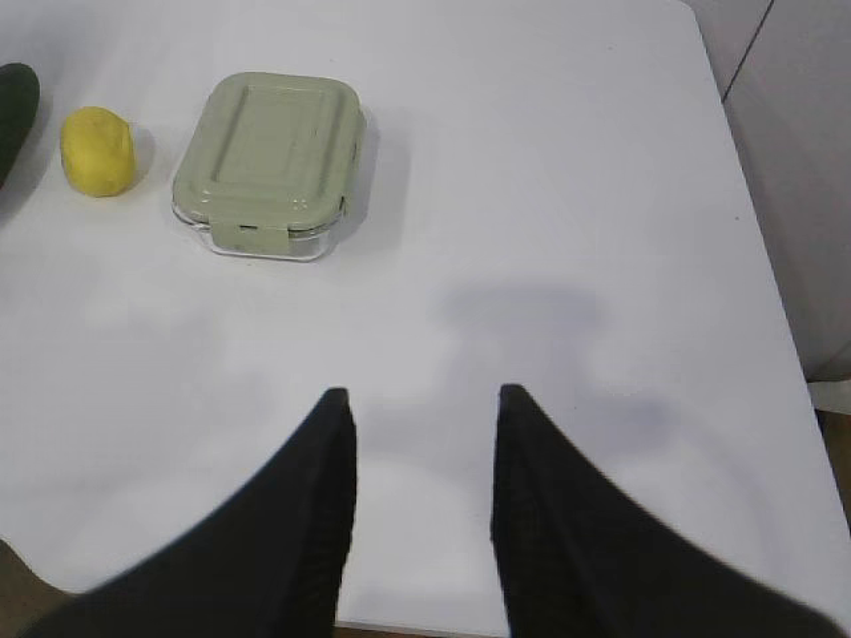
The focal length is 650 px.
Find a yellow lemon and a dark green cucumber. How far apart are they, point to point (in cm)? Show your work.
Yellow lemon: pixel (99, 160), depth ≈ 43.3 cm
Dark green cucumber: pixel (19, 83), depth ≈ 47.9 cm
Offset in the image plane ≈ 10.5 cm
Depth offset = 47.9 - 43.3 = 4.6 cm
Straight-line distance = √(offset in the image plane² + depth offset²) = √(10.5² + 4.6²) = 11.5 cm
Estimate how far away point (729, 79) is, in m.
0.619
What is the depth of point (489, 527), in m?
0.338
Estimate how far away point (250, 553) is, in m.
0.070
